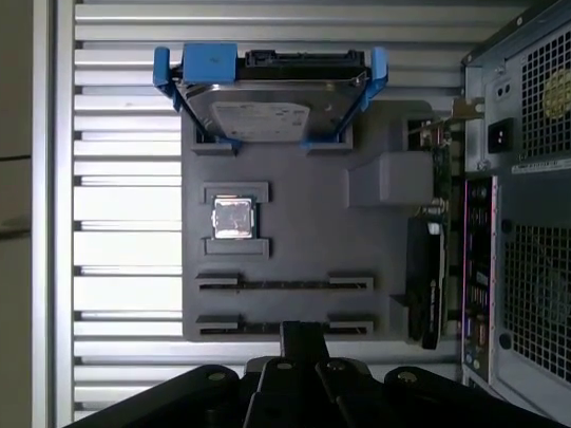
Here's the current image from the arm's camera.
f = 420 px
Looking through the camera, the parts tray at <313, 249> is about 35.9 centimetres away.
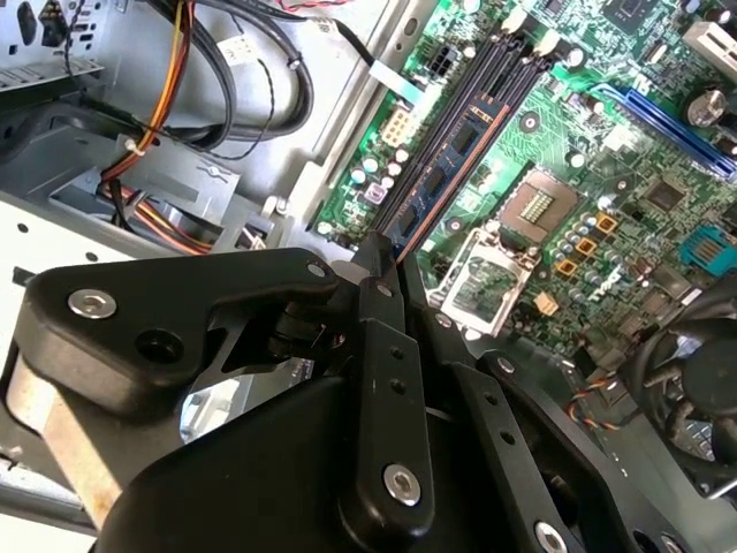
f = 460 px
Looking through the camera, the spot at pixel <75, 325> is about 6.3 centimetres away.
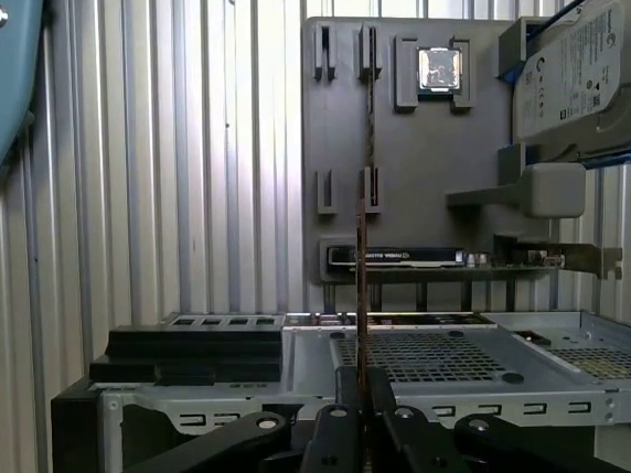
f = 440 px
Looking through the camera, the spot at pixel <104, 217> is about 35.2 centimetres away.
